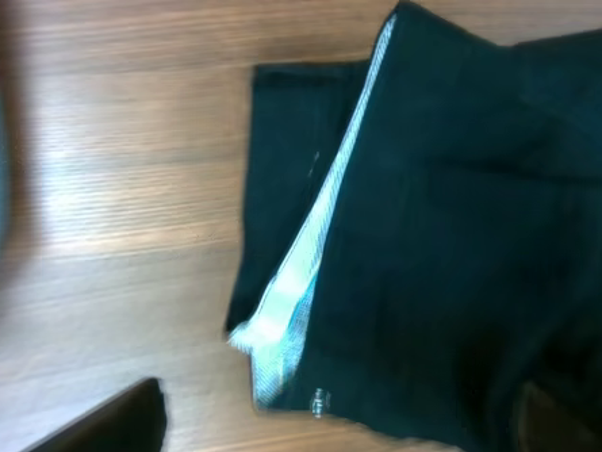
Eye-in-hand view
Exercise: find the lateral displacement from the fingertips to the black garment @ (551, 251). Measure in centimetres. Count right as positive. +15.0
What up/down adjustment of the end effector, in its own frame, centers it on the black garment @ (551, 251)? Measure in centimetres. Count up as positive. -7.2
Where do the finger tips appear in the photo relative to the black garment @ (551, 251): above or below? below
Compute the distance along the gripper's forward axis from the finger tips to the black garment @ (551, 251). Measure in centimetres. 21.4
